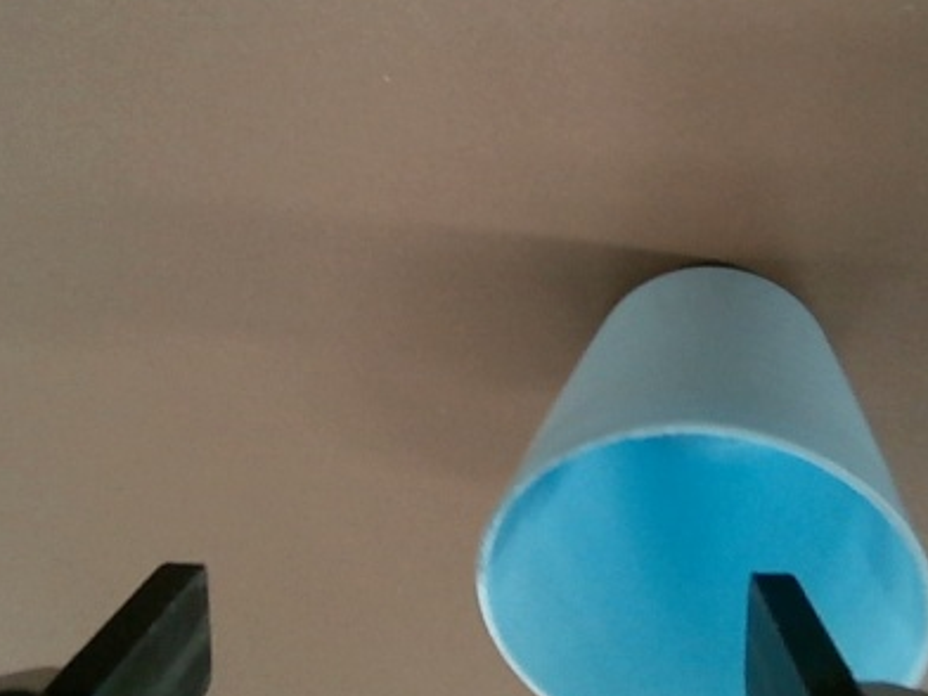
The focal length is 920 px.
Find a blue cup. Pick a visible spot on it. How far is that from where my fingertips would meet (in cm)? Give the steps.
Where the fingertips would meet: at (480, 615), depth ≈ 16.4 cm
Blue cup: at (706, 458), depth ≈ 23.8 cm
Ahead = object depth - fingertip depth = 23.8 - 16.4 = 7.4 cm
Right of the fingertips ≈ 5.4 cm
Down from the fingertips ≈ -1.3 cm
Distance = √(ahead² + right² + down²) = √(7.4² + 5.4² + (-1.3)²) = 9.3 cm
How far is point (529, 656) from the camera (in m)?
0.17
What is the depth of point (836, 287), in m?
0.21
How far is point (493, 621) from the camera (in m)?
0.17
